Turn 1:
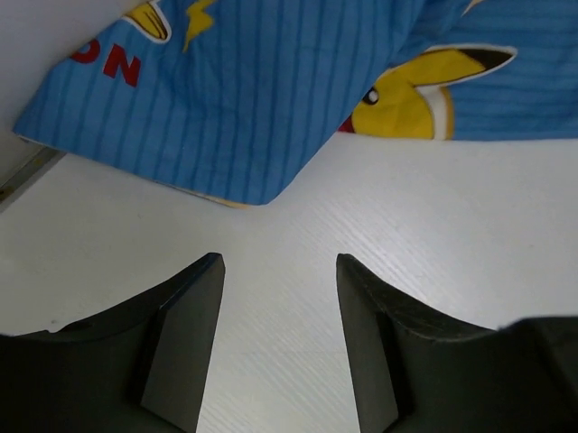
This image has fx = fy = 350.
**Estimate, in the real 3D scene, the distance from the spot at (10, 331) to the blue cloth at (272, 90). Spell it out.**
Twenty-three centimetres.

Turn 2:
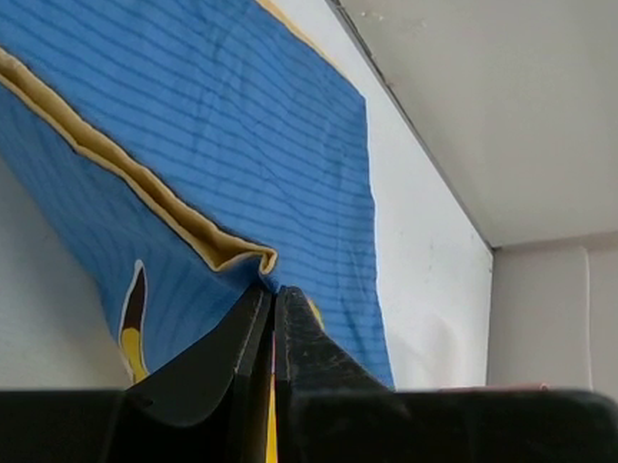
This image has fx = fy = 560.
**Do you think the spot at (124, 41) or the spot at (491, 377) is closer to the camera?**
The spot at (124, 41).

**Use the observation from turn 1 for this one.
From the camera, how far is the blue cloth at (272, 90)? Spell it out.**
Twenty-one centimetres.

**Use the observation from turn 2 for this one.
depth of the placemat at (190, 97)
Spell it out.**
Thirty-seven centimetres.

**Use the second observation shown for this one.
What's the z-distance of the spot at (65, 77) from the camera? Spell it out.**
Thirty centimetres.

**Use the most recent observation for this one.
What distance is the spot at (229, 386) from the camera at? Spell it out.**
Eight centimetres.

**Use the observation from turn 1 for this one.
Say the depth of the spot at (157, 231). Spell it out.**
Twenty-four centimetres.

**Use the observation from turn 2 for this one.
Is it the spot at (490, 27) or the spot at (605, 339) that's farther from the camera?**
The spot at (605, 339).

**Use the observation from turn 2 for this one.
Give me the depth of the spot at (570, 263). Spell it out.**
Ninety-nine centimetres.

